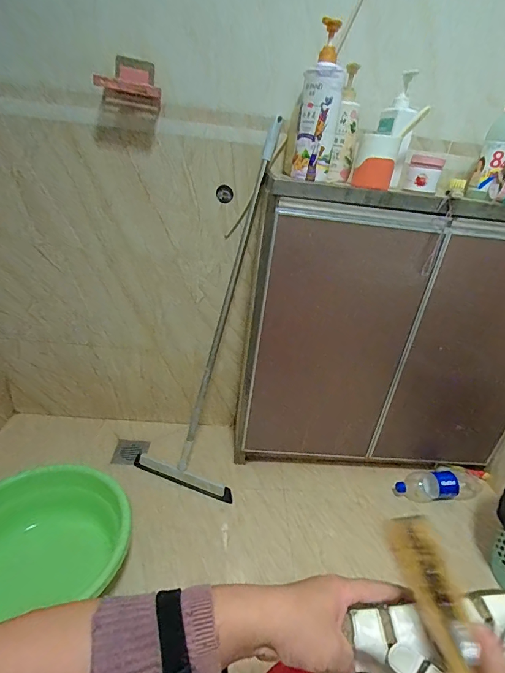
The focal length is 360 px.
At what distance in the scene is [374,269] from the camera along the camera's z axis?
83.7 centimetres

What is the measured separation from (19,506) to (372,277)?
96.1cm

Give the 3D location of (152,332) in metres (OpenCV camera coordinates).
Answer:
(-0.312, -0.012, 1.131)

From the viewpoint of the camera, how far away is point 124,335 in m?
1.148

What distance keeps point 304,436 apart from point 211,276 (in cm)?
52.8

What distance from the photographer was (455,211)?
0.748 m

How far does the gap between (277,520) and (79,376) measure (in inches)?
29.32

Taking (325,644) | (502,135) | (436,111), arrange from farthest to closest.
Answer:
(436,111), (502,135), (325,644)

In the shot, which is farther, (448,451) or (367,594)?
(448,451)

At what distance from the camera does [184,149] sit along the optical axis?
2.824ft

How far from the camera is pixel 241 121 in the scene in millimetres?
842

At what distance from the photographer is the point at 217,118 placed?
83.9 cm

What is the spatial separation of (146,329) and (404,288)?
746 millimetres

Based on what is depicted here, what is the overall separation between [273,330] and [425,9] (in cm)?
75.6

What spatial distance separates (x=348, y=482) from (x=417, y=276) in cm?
62.3

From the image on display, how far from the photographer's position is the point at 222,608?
292mm

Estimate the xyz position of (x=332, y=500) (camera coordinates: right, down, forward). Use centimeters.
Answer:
(22.3, 45.8, 101.5)

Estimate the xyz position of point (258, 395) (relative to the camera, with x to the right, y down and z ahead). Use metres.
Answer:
(0.016, 0.158, 0.980)

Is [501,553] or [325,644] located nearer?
[325,644]

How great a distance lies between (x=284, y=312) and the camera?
872 millimetres

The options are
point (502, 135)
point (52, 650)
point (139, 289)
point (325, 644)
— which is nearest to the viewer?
point (52, 650)

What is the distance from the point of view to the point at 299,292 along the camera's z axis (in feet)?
2.797

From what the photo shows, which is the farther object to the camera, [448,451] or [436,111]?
[448,451]
